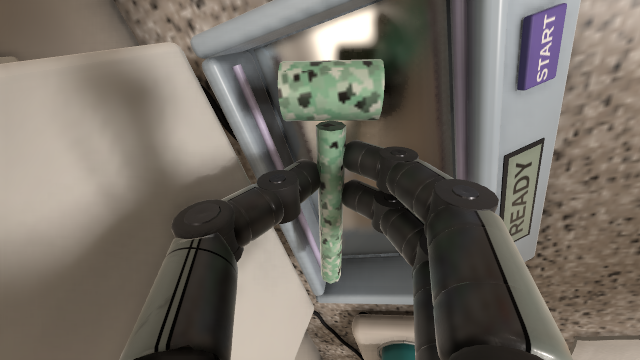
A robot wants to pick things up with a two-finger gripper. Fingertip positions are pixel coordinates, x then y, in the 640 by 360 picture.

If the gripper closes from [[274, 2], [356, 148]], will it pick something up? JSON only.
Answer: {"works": true}

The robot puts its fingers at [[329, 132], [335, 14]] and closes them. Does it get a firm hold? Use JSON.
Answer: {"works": true}

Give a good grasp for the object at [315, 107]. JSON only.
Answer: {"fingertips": [[337, 126], [340, 26]]}

